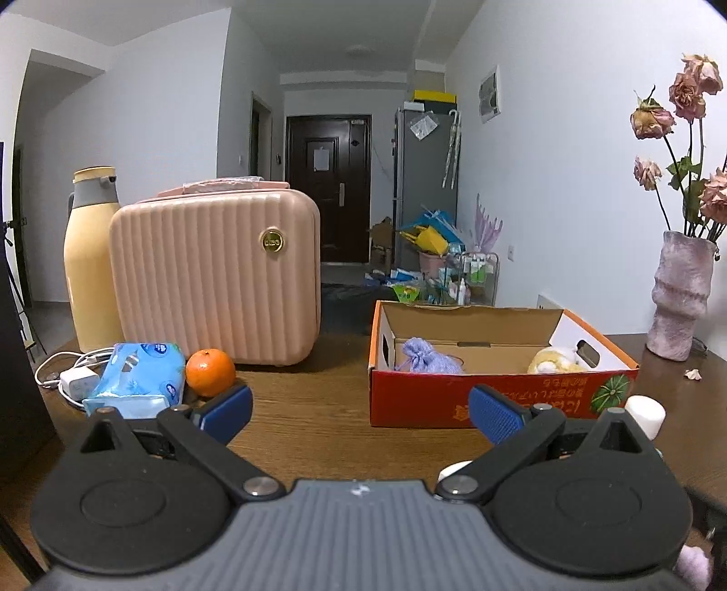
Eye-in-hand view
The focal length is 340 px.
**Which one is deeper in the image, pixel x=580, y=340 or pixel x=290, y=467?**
pixel x=580, y=340

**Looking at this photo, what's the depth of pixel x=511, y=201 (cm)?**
174.1

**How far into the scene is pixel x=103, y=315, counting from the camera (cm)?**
42.8

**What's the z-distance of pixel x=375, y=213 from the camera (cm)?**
458.1

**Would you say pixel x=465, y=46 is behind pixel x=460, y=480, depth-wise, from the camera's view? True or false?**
true

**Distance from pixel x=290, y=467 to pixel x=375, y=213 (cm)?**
452.9

